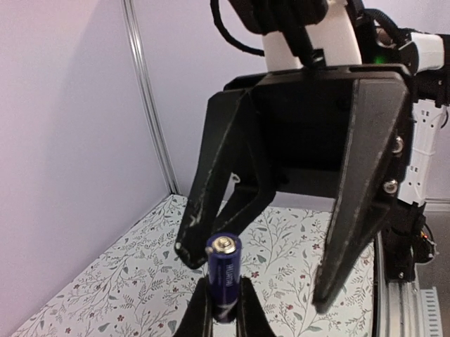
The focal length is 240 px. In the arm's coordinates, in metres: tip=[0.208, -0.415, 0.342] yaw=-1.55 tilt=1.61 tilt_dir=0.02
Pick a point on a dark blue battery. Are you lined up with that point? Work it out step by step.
Dark blue battery: at (223, 246)
Where the gripper would land if lowered straight down: (224, 286)
Gap right in the picture ≈ 0.005 m
Gap up in the picture ≈ -0.010 m, ignoring height (the point only appears above the landing spot because of the viewpoint)
Picture right, in the arm's axes = (cos(yaw), sin(yaw)) = (cos(-1.55), sin(-1.55)) = (0.021, -1.000)
Picture up, in the arm's axes = (-sin(yaw), cos(yaw)) = (1.000, 0.021)
Move = gap right × picture right + gap up × picture up = 0.005 × (0.021, -1.000) + (-0.010) × (1.000, 0.021) = (-0.010, -0.005) m
Goal = tip + move = (0.208, -0.415) + (-0.010, -0.005) = (0.198, -0.420) m
Length of the move = √((-0.010)² + (-0.005)²) = 0.011 m
Lined up (within 0.02 m)? 0.011 < 0.02, so yes
